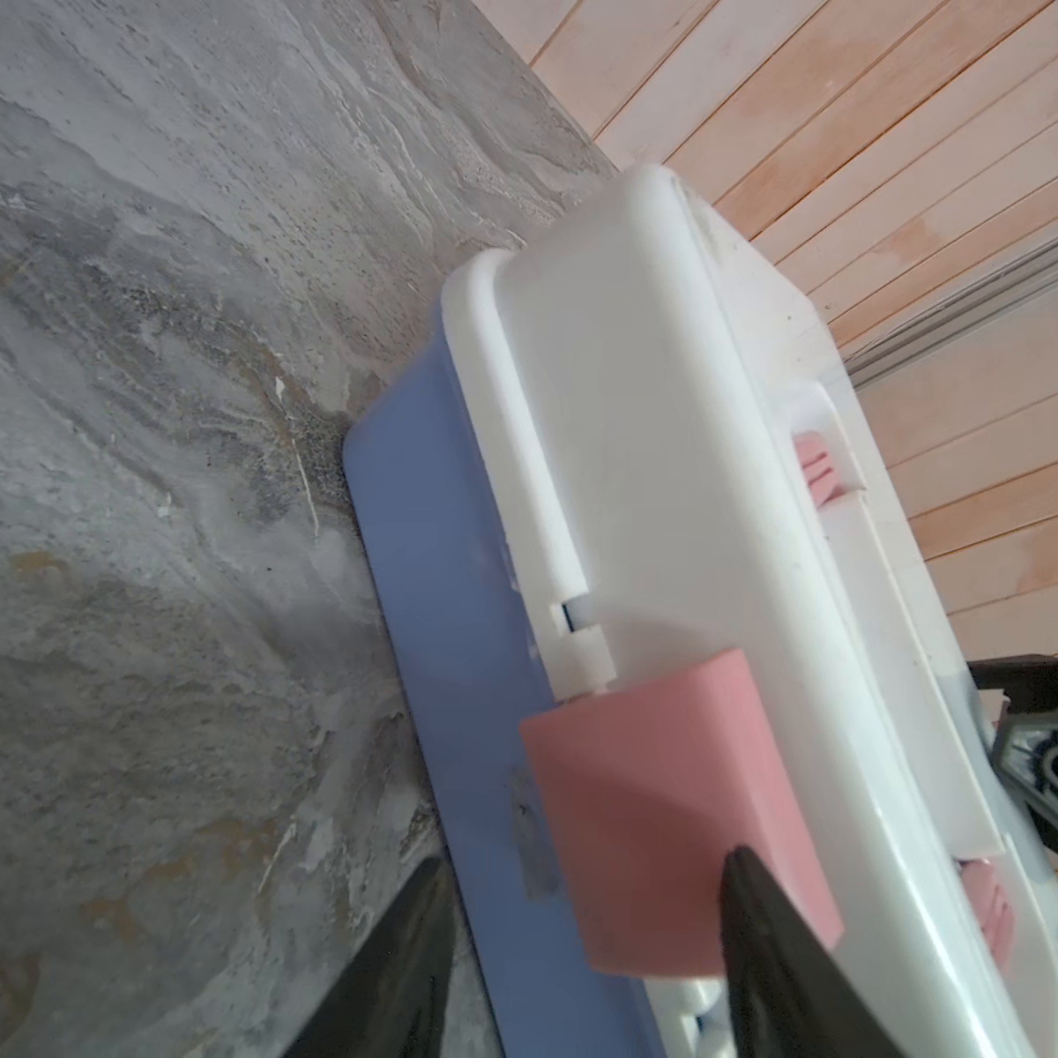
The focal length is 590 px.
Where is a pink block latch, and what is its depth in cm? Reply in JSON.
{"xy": [672, 787], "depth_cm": 9.8}
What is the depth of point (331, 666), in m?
0.17
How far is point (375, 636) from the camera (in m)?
0.18
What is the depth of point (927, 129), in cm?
56.8
